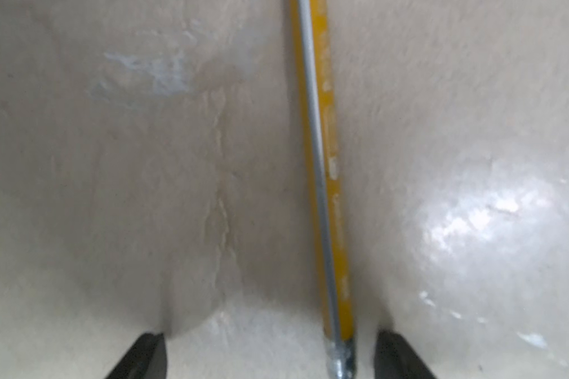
Prompt: Which way is the yellow striped pencil at (313,73) from the fingertips, left or right, and how far?
Response: That's 0.7 cm to the right.

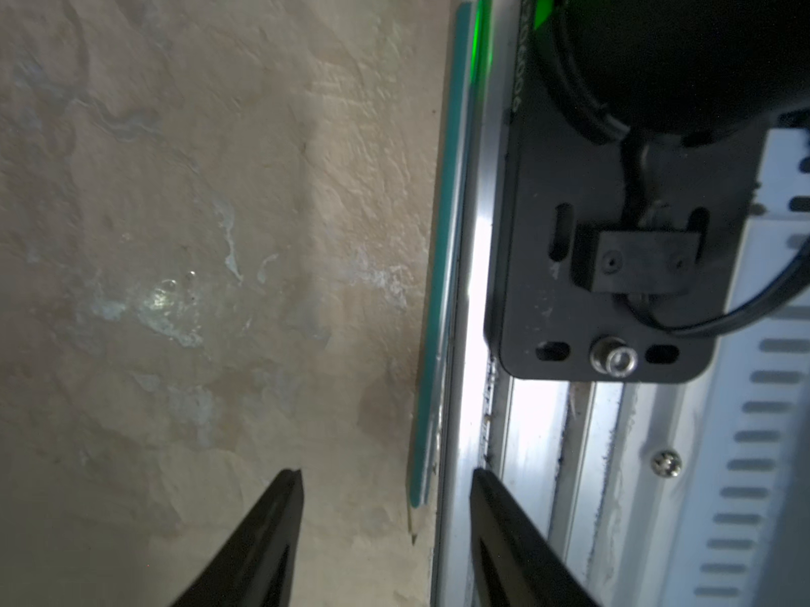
Prompt: Which way is the aluminium rail at (476,262) from the fingertips, left or right, and how far?
Response: That's 2.6 cm to the right.

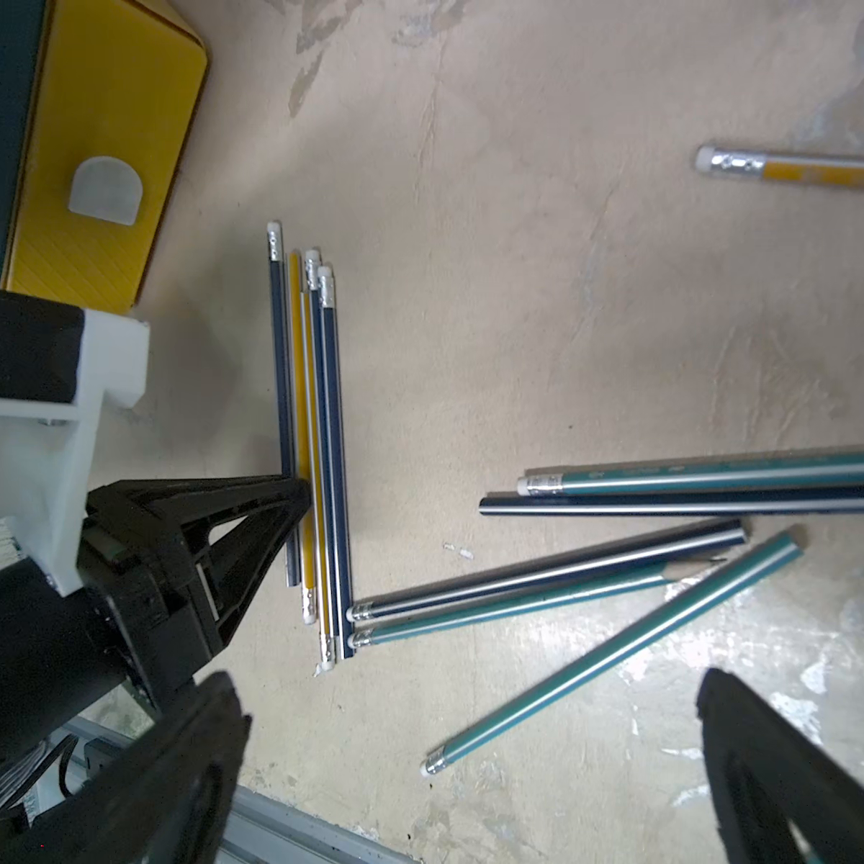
Prompt: Which way is the teal pencil from the fingertips, left or right, and how far?
Response: That's 5.1 cm to the right.

